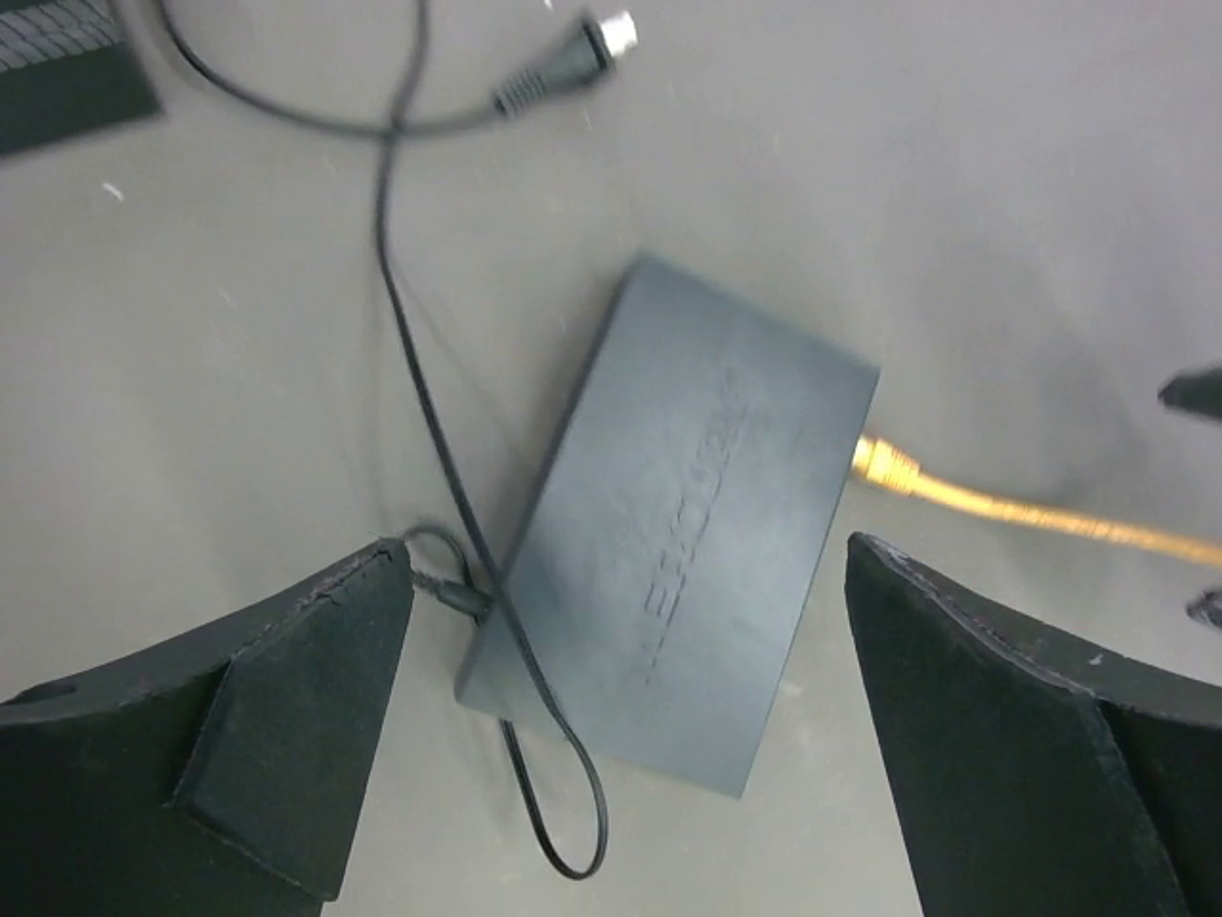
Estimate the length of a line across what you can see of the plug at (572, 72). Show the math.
Real span ≈ 1.6 cm
Endpoints: (554, 51), (585, 87)
Span in the image = √((585 − 554)² + (87 − 51)²) = 48 px
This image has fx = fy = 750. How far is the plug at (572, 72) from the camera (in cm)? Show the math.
Distance from the camera = focal length × real span ÷ span in the image = 750 × 1.6 ÷ 48 = 25.0 cm
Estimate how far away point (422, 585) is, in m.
0.249
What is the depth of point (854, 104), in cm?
31.3
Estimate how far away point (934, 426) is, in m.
0.307
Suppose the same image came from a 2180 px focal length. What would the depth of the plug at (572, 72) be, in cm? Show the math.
Distance from the camera = focal length × real span ÷ span in the image = 2180 × 1.6 ÷ 48 = 72.7 cm
